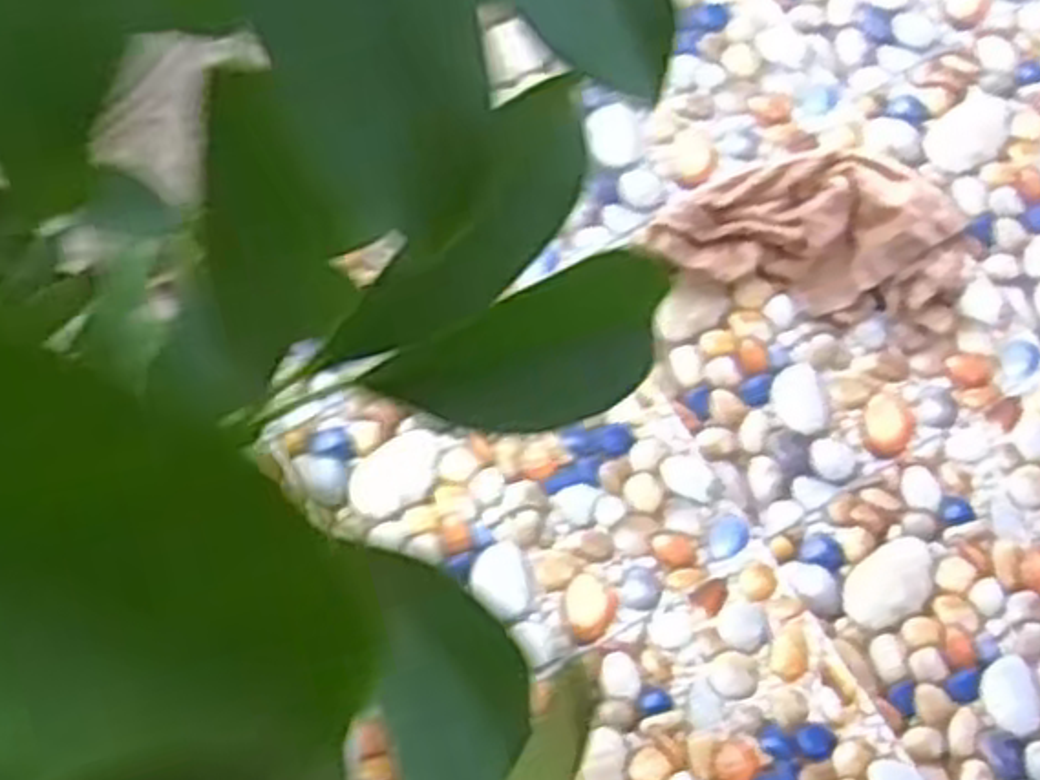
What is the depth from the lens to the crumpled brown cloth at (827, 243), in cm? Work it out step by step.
Edge pixels: (643, 241), (970, 243)
True span parallel to the image plane ≈ 27.9 cm
Span in the image = sqrt((970 - 643)^2 + (243 - 241)^2) = 327 px
Focal length ≈ 1260 px
Depth = focal length * true span / span in the image = 1260 * 27.9 / 327 = 107.5 cm
